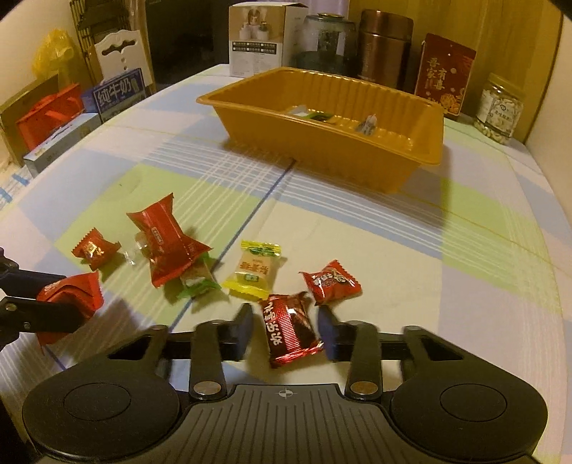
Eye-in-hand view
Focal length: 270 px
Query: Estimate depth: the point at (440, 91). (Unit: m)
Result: 0.40 m
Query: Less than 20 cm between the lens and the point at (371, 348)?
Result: yes
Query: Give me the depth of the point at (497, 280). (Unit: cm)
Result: 19 cm
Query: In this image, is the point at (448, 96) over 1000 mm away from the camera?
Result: no
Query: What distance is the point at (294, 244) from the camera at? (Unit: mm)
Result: 216 mm
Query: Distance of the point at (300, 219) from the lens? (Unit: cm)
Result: 23 cm
